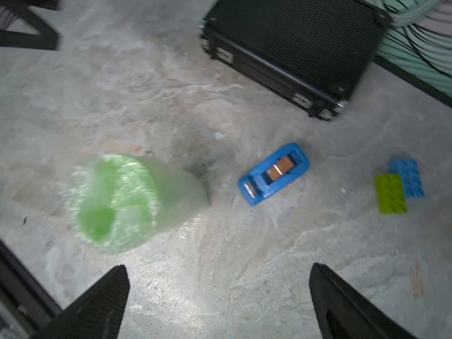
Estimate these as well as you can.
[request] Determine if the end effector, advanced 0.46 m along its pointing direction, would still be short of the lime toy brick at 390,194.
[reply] no
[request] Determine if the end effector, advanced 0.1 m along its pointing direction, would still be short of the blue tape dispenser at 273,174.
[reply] yes
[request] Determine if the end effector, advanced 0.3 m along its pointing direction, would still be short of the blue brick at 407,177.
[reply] no
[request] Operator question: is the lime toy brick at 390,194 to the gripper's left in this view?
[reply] no
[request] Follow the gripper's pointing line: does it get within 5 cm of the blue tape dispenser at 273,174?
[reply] no
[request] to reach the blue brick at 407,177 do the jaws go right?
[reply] yes
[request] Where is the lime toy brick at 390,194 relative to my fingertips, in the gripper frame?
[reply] right by 0.306 m, down by 0.098 m and forward by 0.217 m
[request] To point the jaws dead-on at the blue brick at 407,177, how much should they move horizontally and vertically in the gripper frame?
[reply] right by 0.341 m and down by 0.076 m
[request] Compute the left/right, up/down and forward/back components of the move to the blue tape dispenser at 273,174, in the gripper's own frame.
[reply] right by 0.099 m, down by 0.066 m and forward by 0.224 m
